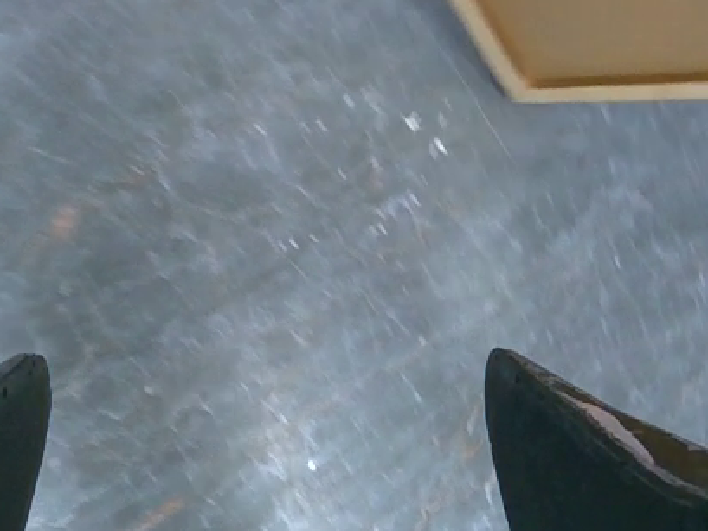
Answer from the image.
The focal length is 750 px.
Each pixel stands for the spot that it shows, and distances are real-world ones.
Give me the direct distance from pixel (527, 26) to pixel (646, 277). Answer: 0.207 m
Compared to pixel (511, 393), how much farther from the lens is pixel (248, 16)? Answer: 0.323 m
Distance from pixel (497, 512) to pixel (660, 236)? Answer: 0.239 m
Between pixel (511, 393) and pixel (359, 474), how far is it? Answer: 0.335 m
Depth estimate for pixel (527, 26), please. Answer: 0.478 m
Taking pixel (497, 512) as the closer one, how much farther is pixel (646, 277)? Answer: 0.075 m
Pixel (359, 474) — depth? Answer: 0.452 m
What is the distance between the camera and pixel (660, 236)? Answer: 0.575 m
